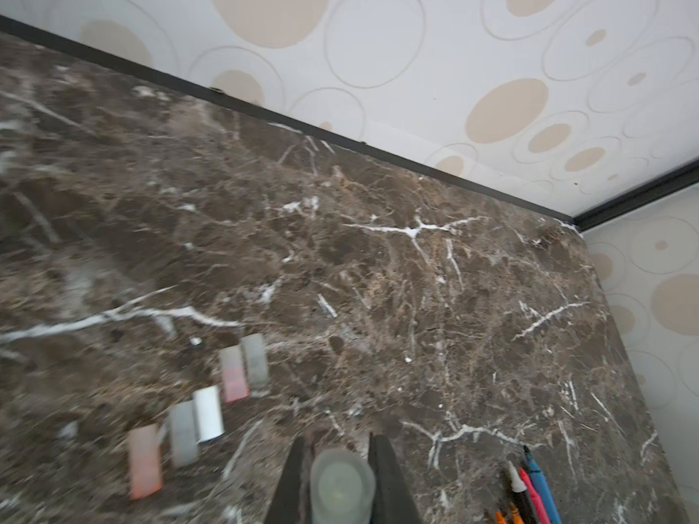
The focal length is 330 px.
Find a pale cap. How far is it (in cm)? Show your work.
Pixel: (342, 492)
Edge pixels: (311, 503), (372, 503)
Apparent size = 372 - 311 = 61 px
True size ≈ 1.3 cm
Distance = focal length × true size / apparent size = 330 × 1.3 / 61 = 7.0 cm
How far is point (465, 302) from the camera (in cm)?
41.8
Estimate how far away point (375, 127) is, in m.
0.437
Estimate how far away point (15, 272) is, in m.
0.204
